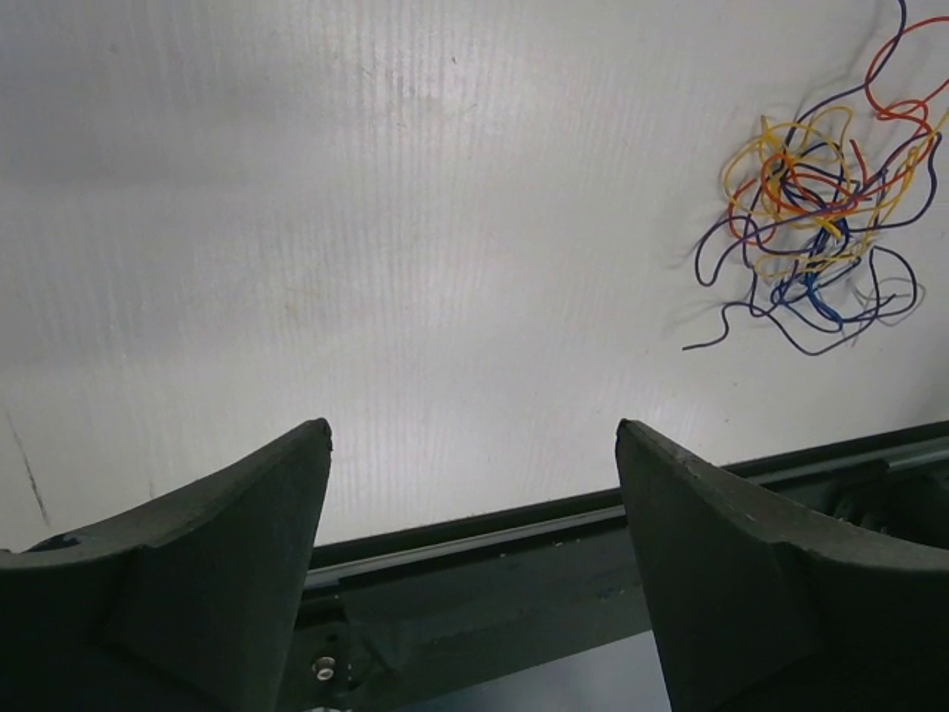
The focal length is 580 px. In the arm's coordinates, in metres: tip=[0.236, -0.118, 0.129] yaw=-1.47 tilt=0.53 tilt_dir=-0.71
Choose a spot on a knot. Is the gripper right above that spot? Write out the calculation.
Knot: pixel (816, 195)
Spot straight below the gripper: (365, 275)
Offset right in the picture ≈ 0.243 m
Offset up in the picture ≈ 0.013 m
Picture right, in the arm's axes = (cos(yaw), sin(yaw)) = (cos(-1.47), sin(-1.47)) = (0.101, -0.995)
Picture up, in the arm's axes = (-sin(yaw), cos(yaw)) = (0.995, 0.101)
Move = offset right * picture right + offset up * picture up = 0.243 * (0.101, -0.995) + 0.013 * (0.995, 0.101) = (0.037, -0.240) m
Goal = tip + move = (0.236, -0.118) + (0.037, -0.240) = (0.273, -0.358) m
Distance to move = sqrt(0.037^2 + (-0.240)^2) = 0.243 m
Lined up (within 0.02 m)? 0.243 >= 0.02, so no
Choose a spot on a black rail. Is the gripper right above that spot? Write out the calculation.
Black rail: pixel (490, 536)
Spot straight below the gripper: (365, 275)
Offset right in the picture ≈ 0.059 m
Offset up in the picture ≈ -0.178 m
Picture right, in the arm's axes = (cos(yaw), sin(yaw)) = (cos(-1.47), sin(-1.47)) = (0.101, -0.995)
Picture up, in the arm's axes = (-sin(yaw), cos(yaw)) = (0.995, 0.101)
Move = offset right * picture right + offset up * picture up = 0.059 * (0.101, -0.995) + (-0.178) * (0.995, 0.101) = (-0.171, -0.077) m
Goal = tip + move = (0.236, -0.118) + (-0.171, -0.077) = (0.065, -0.195) m
Distance to move = sqrt((-0.171)^2 + (-0.077)^2) = 0.188 m
Lined up (within 0.02 m)? 0.188 >= 0.02, so no
